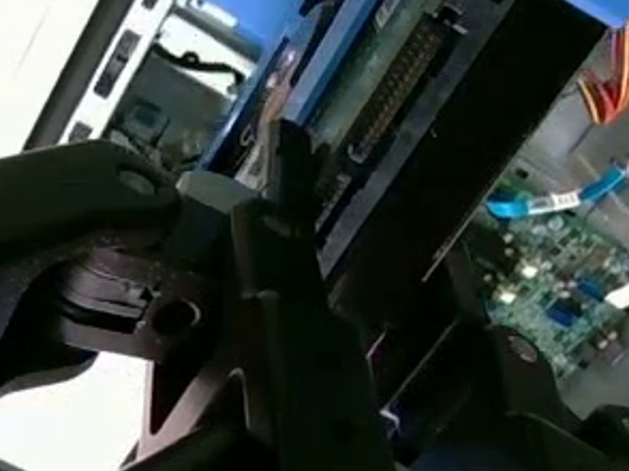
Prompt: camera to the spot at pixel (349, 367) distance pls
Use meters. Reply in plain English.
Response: 0.093m.

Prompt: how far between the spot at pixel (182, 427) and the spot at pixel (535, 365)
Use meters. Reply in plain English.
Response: The distance is about 0.053m.

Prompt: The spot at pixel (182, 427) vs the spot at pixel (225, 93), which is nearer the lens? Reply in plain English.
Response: The spot at pixel (182, 427) is nearer the lens.

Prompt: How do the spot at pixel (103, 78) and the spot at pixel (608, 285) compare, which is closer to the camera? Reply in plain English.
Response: The spot at pixel (103, 78), I think.

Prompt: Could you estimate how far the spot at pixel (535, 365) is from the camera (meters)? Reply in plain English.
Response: About 0.124m.

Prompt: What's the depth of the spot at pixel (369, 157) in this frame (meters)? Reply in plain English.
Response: Somewhere near 0.138m.

